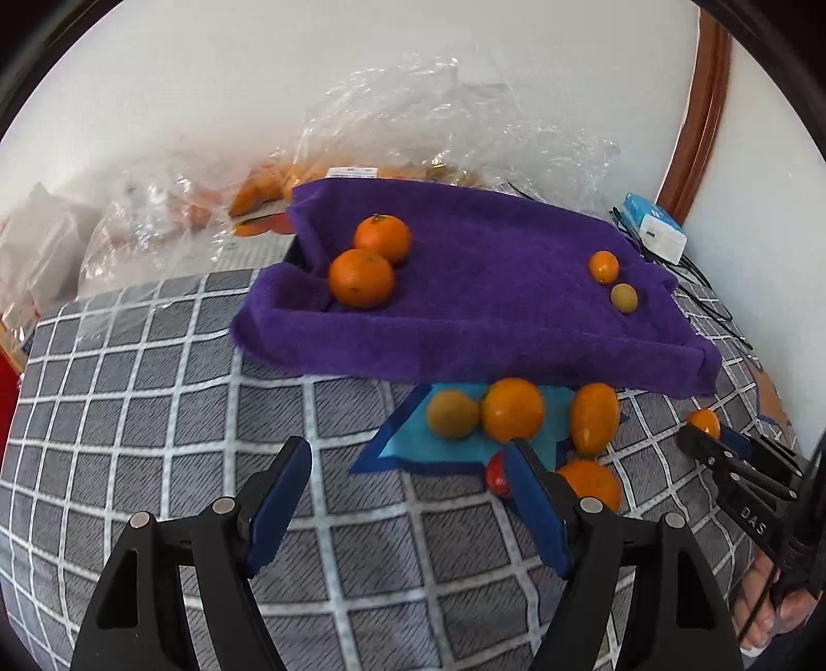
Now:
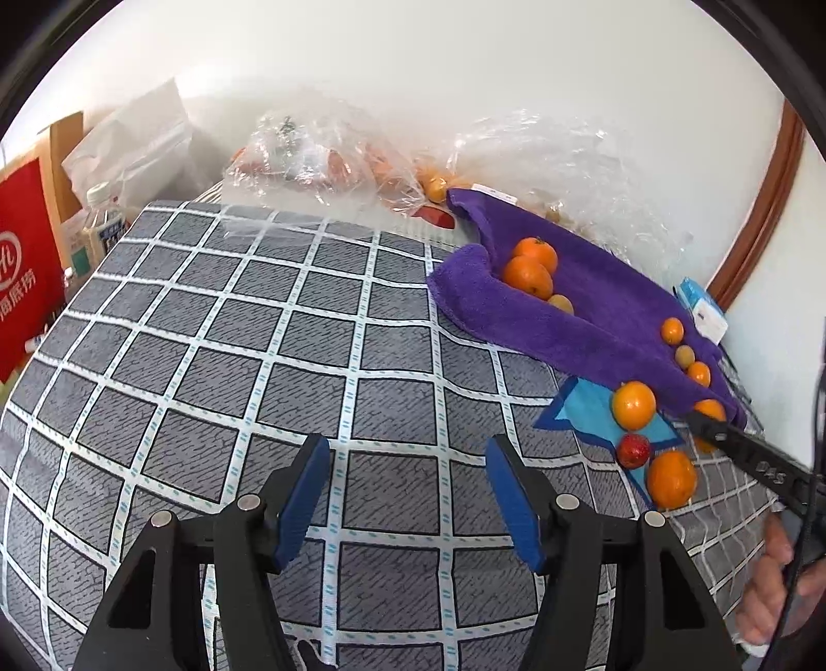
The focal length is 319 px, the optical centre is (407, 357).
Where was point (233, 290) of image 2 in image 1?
[94, 391]
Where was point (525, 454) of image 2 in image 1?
[332, 511]
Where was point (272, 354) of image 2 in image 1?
[117, 447]
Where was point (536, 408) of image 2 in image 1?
[354, 447]
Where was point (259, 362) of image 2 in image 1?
[110, 456]
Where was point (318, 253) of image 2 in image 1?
[152, 325]
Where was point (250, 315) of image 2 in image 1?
[104, 412]
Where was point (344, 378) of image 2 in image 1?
[162, 458]
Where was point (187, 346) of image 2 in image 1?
[72, 453]
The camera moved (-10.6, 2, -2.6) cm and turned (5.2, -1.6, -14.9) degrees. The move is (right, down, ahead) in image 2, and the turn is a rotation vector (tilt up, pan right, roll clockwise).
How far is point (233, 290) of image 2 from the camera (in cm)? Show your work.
In image 1: (94, 391)
Lens distortion: too large to triangulate
Estimated depth ≈ 16.7 cm
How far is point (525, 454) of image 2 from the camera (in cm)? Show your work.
In image 1: (332, 511)
Lens distortion: too large to triangulate
Estimated depth ≈ 14.6 cm
